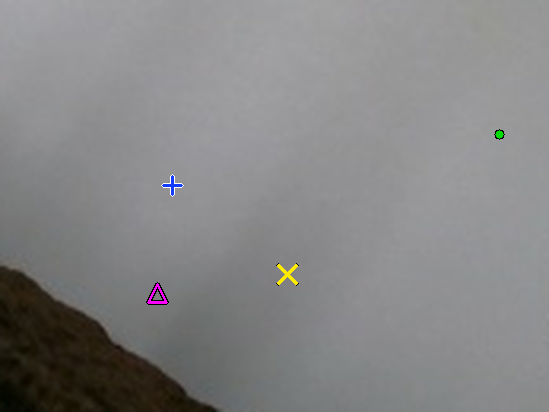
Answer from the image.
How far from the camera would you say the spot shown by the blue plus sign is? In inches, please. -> 8.7 in.
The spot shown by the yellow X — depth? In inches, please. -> 8.5 in.
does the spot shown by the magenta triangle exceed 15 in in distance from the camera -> No.
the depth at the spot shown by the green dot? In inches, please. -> 9.2 in.
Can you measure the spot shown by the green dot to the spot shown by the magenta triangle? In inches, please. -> 4.8 in.
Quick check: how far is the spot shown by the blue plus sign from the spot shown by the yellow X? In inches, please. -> 1.8 in.
